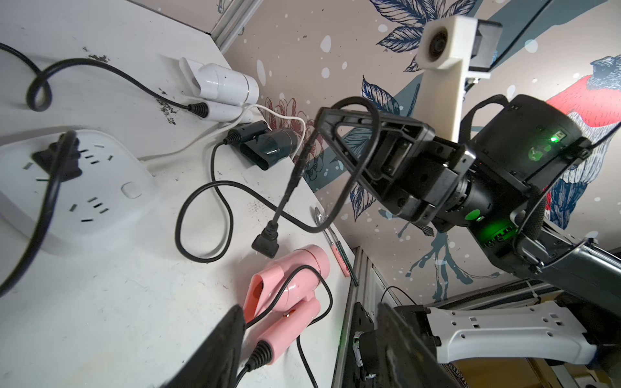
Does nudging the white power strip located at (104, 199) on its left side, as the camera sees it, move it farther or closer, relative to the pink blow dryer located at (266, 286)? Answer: closer
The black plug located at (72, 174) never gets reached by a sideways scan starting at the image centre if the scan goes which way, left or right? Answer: right
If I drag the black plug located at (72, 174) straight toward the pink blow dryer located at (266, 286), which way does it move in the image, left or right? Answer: right
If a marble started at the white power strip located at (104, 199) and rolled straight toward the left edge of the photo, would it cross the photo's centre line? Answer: no
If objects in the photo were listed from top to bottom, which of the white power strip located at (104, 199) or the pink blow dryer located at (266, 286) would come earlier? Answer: the white power strip
